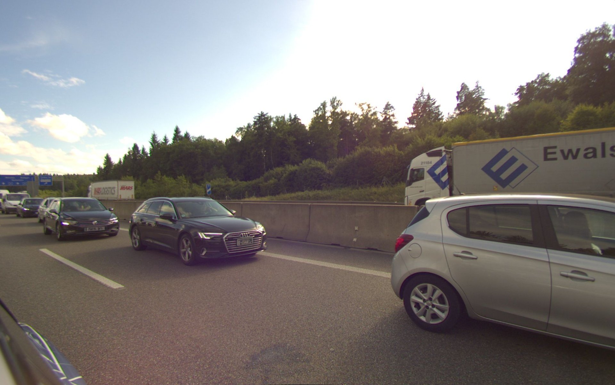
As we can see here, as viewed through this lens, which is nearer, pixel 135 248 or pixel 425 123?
pixel 135 248

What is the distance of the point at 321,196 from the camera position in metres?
37.0

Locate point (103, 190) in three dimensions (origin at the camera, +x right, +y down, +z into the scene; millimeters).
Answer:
(-34487, -169, 55395)

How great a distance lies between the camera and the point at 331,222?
9557 millimetres

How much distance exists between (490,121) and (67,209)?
57.5 meters

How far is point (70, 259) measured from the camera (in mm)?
7914

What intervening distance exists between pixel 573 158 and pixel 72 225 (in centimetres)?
2024

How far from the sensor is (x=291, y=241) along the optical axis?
10381mm

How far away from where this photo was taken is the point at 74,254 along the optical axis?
27.9 ft

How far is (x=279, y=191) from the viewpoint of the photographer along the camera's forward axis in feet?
180

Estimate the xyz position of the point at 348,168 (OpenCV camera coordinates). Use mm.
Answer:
(6157, -2975, 43180)

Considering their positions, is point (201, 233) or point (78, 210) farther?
point (78, 210)

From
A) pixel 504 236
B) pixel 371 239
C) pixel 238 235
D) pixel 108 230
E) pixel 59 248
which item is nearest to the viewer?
pixel 504 236

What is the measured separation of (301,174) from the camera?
48.9 m

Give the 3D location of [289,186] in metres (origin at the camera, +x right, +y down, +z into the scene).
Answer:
(-2.30, -0.80, 53.23)

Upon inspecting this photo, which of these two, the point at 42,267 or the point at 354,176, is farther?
the point at 354,176

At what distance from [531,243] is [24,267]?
9269 millimetres

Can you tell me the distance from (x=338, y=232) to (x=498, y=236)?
6.35 metres

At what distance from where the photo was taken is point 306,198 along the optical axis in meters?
38.4

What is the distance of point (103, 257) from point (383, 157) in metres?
35.1

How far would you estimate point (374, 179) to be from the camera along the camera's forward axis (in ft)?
134

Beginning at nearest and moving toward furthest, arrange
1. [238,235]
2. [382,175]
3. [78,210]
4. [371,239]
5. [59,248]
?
[238,235] → [371,239] → [59,248] → [78,210] → [382,175]

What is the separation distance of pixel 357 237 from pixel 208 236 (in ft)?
13.6
